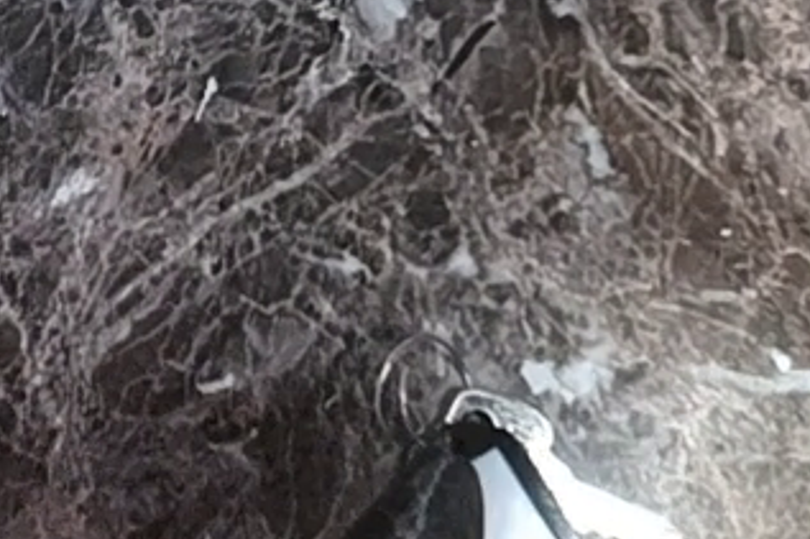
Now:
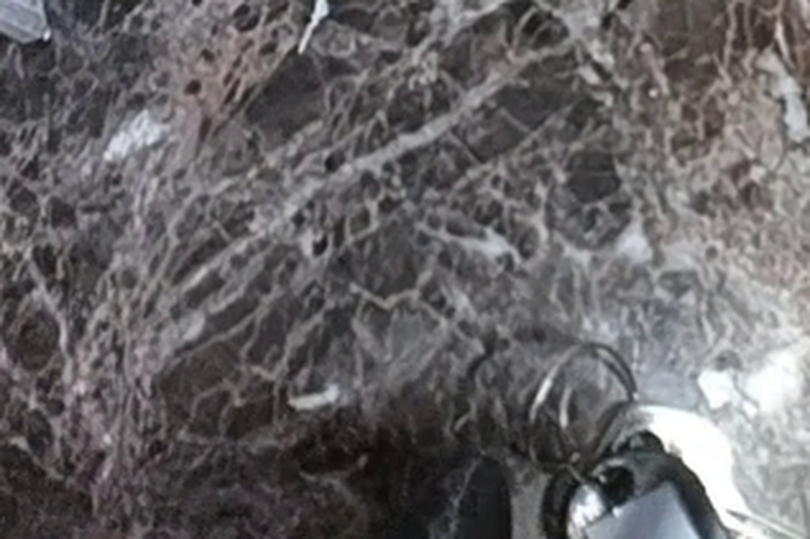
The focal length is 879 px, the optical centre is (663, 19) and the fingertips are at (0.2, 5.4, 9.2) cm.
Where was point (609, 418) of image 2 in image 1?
[448, 400]
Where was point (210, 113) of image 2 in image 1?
[130, 168]
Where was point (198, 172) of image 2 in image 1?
[122, 213]
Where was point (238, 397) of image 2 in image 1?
[158, 384]
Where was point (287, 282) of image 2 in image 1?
[192, 295]
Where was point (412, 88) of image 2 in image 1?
[283, 145]
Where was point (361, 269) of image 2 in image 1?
[248, 284]
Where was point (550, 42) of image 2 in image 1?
[390, 106]
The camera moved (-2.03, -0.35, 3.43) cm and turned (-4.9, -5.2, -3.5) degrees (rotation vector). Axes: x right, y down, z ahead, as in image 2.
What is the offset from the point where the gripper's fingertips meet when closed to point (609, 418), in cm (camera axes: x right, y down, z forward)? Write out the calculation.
Same point in image 1: (448, 400)
Lens distortion: large, but it mostly cancels out here
Corrected for the turn = (448, 400) rotated by (4.9, 5.2, 3.5) degrees = (517, 297)
Disparity in y = 297 − 418 = -121 px
Pixels from centre = 297 − 19 = 278 px
Depth = (focal length × move down − pixels from centre × move ahead) ÷ disparity = (879 × (-0.35) − 278 × 3.43) ÷ (-121) = (-307.65 − 953.54) ÷ (-121) = -1261.19 ÷ (-121) = 10.4 cm
Right of the camera ≈ -0.7 cm
Down from the camera ≈ 5.1 cm
From the fingertips = (right, down, depth) − fingertips = (-0.7, 5.1, 10.4) − (0.2, 5.4, 9.2) = (-0.9, -0.3, 1.2) cm
Between the fingers? maybe
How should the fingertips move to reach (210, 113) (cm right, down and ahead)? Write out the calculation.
Same point in image 1: (130, 168)
Lens distortion: too large to triangulate
Depth ≈ 10.3 cm
Right of the camera ≈ -5.9 cm
Down from the camera ≈ 1.2 cm
From the fingertips = (right, down, depth) − fingertips = (-5.9, 1.2, 10.3) − (0.2, 5.4, 9.2) = (-6.1, -4.2, 1.1) cm
Between the fingers? no
